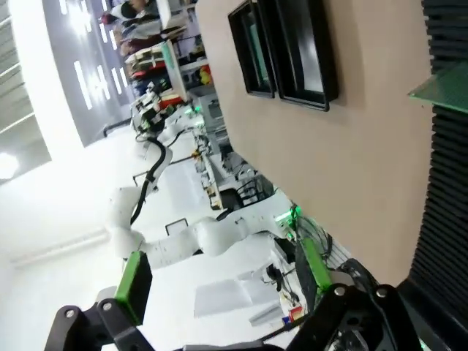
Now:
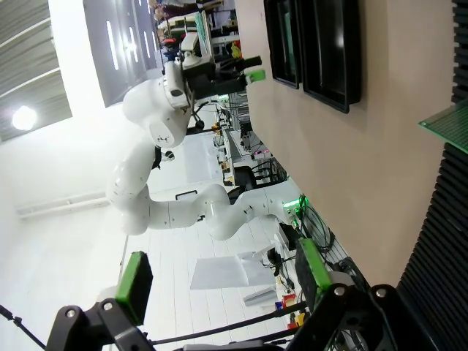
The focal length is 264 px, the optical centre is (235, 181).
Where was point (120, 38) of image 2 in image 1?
[90, 77]
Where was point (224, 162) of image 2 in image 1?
[208, 187]
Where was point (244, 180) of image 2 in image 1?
[231, 203]
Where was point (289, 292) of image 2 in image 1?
[294, 306]
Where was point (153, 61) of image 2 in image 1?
[125, 96]
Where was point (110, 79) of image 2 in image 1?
[84, 119]
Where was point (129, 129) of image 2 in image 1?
[110, 166]
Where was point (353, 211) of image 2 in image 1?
[348, 209]
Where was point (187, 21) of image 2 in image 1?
[154, 52]
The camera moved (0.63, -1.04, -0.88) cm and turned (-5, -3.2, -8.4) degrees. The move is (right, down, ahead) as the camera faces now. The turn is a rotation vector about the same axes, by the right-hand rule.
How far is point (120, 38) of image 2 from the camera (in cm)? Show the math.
Match in image 1: (90, 77)
Lens distortion: too large to triangulate
Depth ~ 507.2 cm
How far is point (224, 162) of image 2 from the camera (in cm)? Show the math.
Match in image 1: (208, 187)
Lens distortion: small
With the camera's turn undone = (208, 187) rotated by (5, 3.2, 8.4) degrees = (224, 161)
Shift in y = 161 - 162 = -1 px, too small to triangulate
Depth ~ 280.1 cm
